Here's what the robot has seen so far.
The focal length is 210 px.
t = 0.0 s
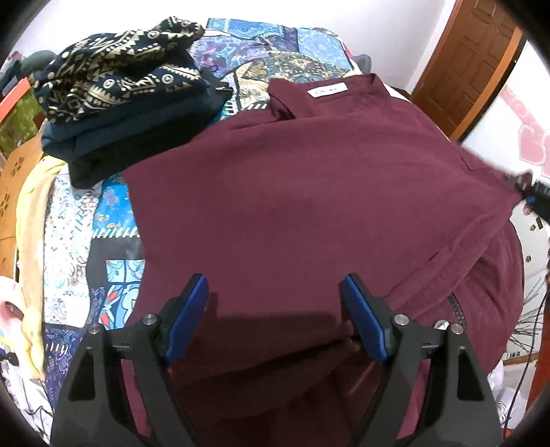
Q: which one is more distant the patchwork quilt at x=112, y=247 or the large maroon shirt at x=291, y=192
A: The patchwork quilt
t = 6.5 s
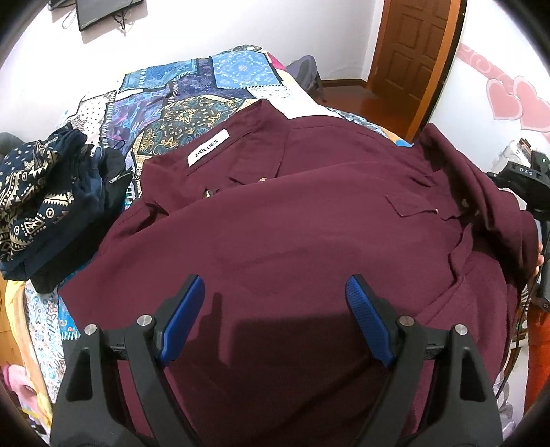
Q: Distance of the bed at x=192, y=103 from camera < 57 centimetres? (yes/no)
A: Yes
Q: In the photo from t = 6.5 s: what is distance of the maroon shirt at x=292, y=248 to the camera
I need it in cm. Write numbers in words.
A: Fourteen centimetres
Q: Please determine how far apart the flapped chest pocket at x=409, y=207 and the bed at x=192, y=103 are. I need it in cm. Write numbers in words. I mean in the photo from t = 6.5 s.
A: Thirty-four centimetres
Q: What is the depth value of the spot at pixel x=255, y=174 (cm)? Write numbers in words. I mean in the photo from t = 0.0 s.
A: Eighteen centimetres
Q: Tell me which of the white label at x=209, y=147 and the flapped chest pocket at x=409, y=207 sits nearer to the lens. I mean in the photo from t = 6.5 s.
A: The flapped chest pocket
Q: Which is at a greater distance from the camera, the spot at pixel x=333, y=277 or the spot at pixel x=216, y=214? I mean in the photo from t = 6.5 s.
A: The spot at pixel x=216, y=214
